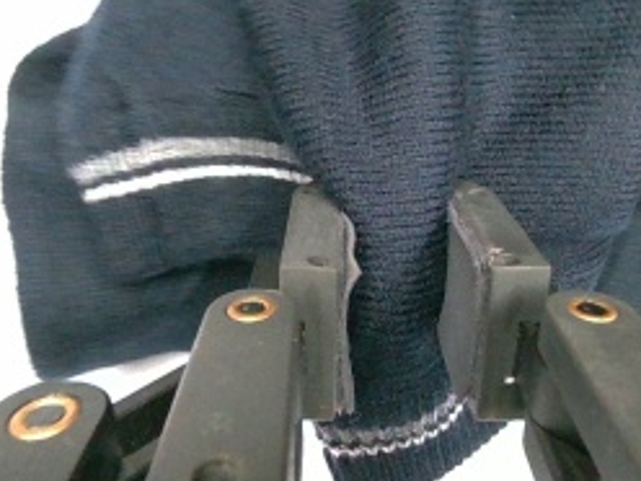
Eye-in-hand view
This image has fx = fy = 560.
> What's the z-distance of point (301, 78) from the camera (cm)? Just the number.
10.0
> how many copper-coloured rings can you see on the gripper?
three rings
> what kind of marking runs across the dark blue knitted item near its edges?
grey and white stripes
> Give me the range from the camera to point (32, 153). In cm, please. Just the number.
12.2
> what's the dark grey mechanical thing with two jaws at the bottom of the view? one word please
gripper
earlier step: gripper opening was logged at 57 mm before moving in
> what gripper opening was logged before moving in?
the gripper opening was logged at 57 mm.
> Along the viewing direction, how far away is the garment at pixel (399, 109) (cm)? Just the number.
9.7
